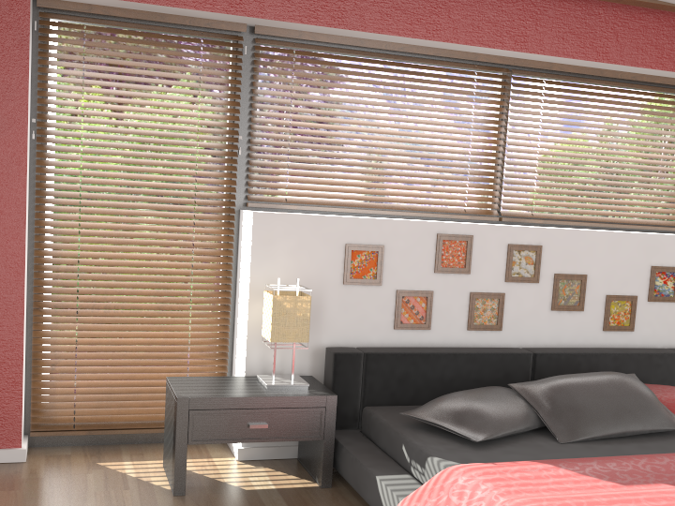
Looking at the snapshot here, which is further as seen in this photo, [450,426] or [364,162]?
[364,162]

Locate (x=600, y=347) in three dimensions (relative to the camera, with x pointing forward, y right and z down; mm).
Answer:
(4571, 1451, 520)

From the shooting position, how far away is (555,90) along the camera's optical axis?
183 inches

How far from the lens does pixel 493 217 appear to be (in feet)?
15.1

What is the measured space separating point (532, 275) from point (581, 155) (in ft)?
2.76

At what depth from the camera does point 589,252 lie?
450cm

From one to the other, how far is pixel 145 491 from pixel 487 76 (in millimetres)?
2745

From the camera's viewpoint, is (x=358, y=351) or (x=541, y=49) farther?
(x=541, y=49)

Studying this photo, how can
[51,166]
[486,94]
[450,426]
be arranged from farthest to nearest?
1. [486,94]
2. [51,166]
3. [450,426]

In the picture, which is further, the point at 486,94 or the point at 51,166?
the point at 486,94

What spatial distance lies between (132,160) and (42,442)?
4.71ft

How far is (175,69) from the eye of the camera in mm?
4014

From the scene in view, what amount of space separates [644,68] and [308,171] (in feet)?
6.44

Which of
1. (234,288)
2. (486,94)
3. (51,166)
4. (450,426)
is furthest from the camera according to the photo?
(486,94)

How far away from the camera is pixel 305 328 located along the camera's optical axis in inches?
146

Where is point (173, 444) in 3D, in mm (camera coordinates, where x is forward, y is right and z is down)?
(3483, -693, 811)

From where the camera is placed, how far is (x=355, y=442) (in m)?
3.74

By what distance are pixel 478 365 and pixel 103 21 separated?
244cm

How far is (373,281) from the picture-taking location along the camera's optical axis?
13.5ft

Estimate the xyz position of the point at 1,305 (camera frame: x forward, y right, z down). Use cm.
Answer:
(369, -150, 24)

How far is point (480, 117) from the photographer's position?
15.1 feet

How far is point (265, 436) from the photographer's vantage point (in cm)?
356

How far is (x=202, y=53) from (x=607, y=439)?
2622 millimetres
